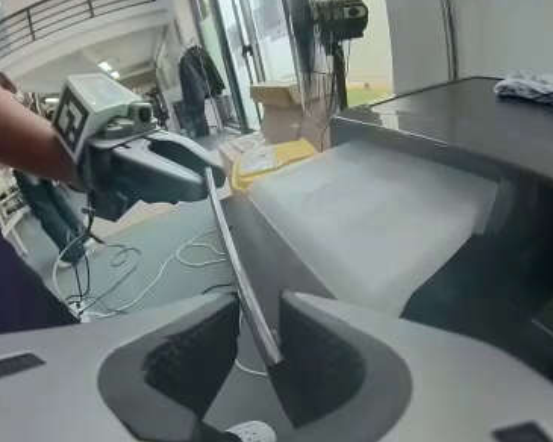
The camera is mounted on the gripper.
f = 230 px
1. I'd like the distance from the camera to the spot at pixel <379, 8>.
1. 0.84 metres 2. 0.47 metres
1. 0.84 metres
2. Depth check: is the spot at pixel <273, 115> in front of the spot at pixel <205, 386> from the camera's point of view?
1. No 2. Yes
1. No
3. which is nearer, the spot at pixel <229, 11> or the spot at pixel <393, 41>
1. the spot at pixel <229, 11> 2. the spot at pixel <393, 41>
2. the spot at pixel <393, 41>
4. At what distance from the camera does the spot at pixel <81, 245> appear?
1. 3.34 metres 2. 2.19 metres 3. 1.44 metres
3. 1.44 metres
5. Let me know the depth of the spot at pixel <137, 273>.
1. 0.84 metres 2. 1.34 metres
2. 1.34 metres
6. What is the Euclidean distance between the spot at pixel <273, 115> and the spot at pixel <393, 41>?
1. 1.75 metres 2. 0.89 metres
2. 0.89 metres
